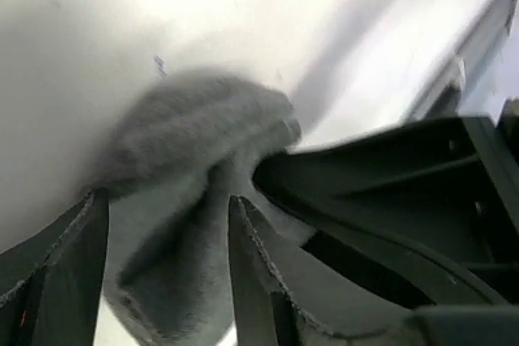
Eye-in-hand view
How far must you still advance to be level with the dark grey sock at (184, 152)? Use cm.
Answer:
2.0 centimeters
